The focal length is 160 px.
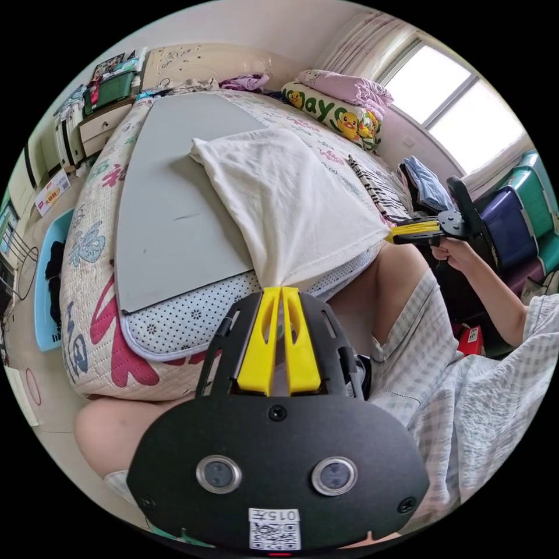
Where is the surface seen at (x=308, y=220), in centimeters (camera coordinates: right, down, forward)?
(4.3, -10.0, 24.2)

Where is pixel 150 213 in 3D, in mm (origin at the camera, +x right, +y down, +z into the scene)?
(-173, -95, 163)

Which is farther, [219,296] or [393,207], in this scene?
[393,207]

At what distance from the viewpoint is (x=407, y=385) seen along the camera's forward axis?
0.158 metres

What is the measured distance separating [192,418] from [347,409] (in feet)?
0.180

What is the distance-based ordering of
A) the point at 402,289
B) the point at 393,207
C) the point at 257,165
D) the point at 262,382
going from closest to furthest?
the point at 262,382 → the point at 257,165 → the point at 402,289 → the point at 393,207

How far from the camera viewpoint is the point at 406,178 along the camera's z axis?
63.3 centimetres

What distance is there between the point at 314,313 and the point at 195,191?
244 millimetres

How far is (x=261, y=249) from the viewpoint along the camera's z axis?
20.0 cm

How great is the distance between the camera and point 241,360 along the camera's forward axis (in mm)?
70

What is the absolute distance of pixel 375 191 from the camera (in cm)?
51.5

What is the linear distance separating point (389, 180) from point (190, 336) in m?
1.125

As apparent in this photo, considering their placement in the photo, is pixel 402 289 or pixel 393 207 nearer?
pixel 402 289

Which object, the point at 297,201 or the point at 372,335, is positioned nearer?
the point at 297,201

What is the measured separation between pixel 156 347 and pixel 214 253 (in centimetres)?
12.4

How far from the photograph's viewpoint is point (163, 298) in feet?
0.466

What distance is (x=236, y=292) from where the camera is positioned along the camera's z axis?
182 mm

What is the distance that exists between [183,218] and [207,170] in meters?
0.105

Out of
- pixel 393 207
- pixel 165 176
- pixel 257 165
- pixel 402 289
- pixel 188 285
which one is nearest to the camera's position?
pixel 188 285

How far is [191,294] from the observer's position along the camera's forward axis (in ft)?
0.525

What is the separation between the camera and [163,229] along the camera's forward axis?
0.166 meters

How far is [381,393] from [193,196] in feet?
1.317

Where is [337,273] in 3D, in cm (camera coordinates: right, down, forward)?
(10.0, -2.0, 27.8)
